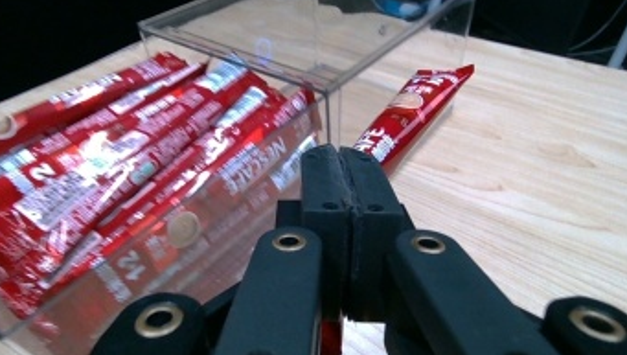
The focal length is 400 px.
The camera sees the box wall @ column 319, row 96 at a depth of 188 mm.
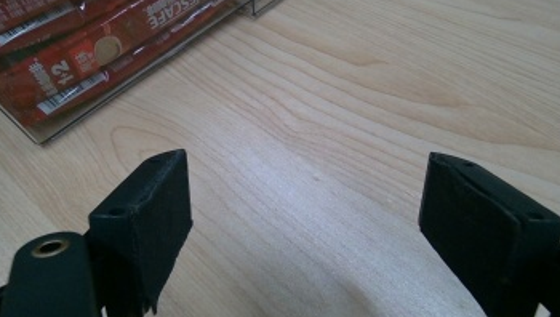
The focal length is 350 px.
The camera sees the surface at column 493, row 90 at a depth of 190 mm.
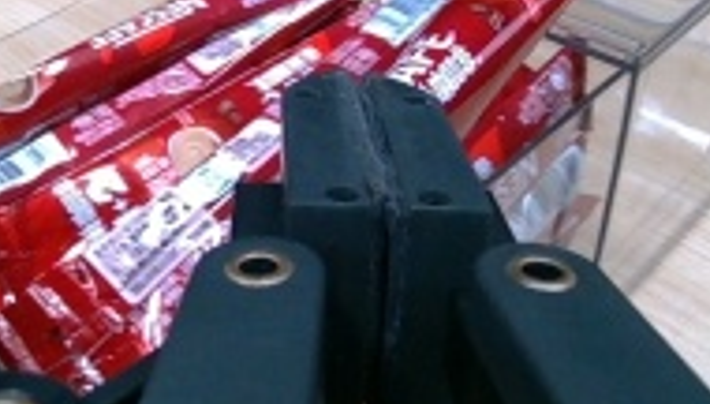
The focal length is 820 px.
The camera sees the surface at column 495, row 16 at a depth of 157 mm.
